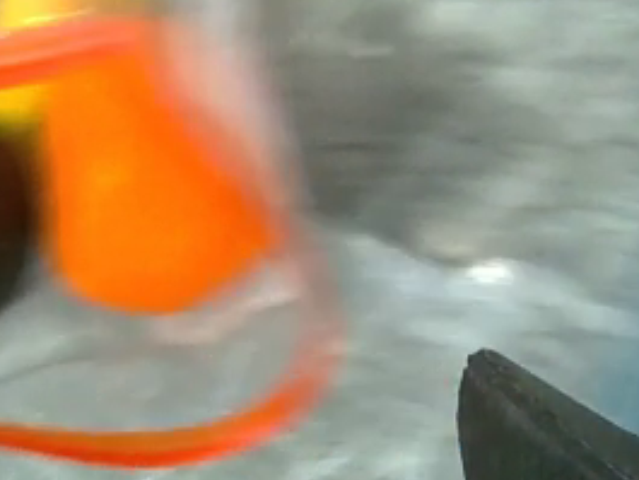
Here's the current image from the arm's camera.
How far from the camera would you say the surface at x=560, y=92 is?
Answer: around 289 millimeters
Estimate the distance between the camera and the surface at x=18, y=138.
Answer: around 262 millimeters
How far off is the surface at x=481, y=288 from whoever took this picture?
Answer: around 310 millimeters
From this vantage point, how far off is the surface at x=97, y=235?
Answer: around 236 millimeters
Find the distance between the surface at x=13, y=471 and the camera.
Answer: around 416 millimeters
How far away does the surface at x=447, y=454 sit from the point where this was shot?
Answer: around 325 millimeters
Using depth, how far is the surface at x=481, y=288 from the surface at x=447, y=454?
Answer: around 60 millimeters
